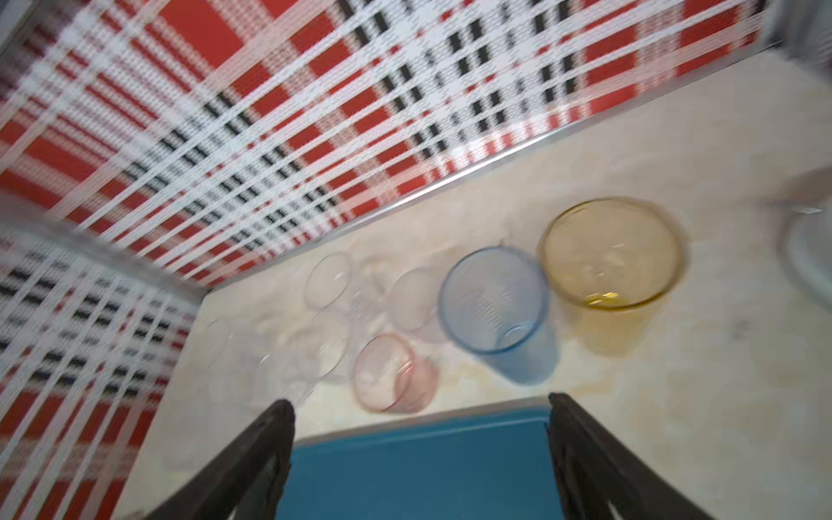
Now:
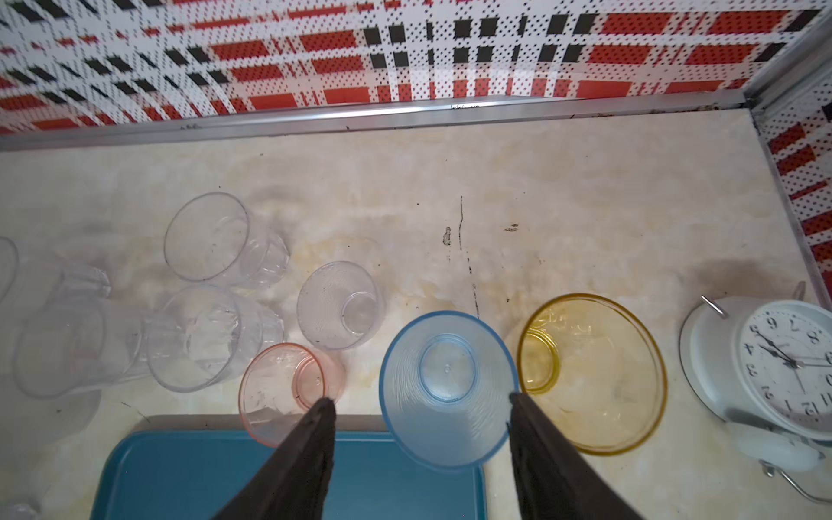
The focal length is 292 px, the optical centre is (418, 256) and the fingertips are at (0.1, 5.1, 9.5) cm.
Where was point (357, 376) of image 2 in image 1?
[446, 376]
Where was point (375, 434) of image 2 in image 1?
[461, 422]
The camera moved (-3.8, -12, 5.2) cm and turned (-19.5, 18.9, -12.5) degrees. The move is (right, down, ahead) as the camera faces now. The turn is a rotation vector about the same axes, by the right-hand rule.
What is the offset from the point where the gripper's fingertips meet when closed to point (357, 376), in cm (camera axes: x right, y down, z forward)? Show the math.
Same point in image 1: (446, 376)
Lens distortion: small
Without the rotation = (446, 376) rotated by (19.5, -18.9, 12.5) degrees = (334, 265)
Shift in y = 265 − 376 = -111 px
Pixels from centre = 265 − 256 = 9 px
Depth = (focal length × move down − pixels from centre × move ahead) / shift = (292 × (-12) − 9 × 5.2) / (-111) = (-3504 − 46.8) / (-111) = -3550.8 / (-111) = 32.0 cm
Right of the camera ≈ -6.7 cm
Down from the camera ≈ 12.3 cm
From the fingertips = (right, down, depth) − fingertips = (-6.7, 12.3, 32.0) − (0.1, 5.1, 9.5) = (-6.8, 7.2, 22.5) cm
Between the fingers? no
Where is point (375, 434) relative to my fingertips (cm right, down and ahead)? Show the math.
Same point in image 1: (461, 422)
Lens distortion: small
Without the rotation = (461, 422) rotated by (19.5, -18.9, 12.5) degrees = (341, 305)
Shift in y = 305 − 434 = -129 px
Pixels from centre = 305 − 256 = 49 px
Depth = (focal length × move down − pixels from centre × move ahead) / shift = (292 × (-12) − 49 × 5.2) / (-129) = (-3504 − 254.8) / (-129) = -3758.8 / (-129) = 29.1 cm
Right of the camera ≈ -4.3 cm
Down from the camera ≈ 16.7 cm
From the fingertips = (right, down, depth) − fingertips = (-4.3, 16.7, 29.1) − (0.1, 5.1, 9.5) = (-4.4, 11.6, 19.6) cm
Between the fingers? no
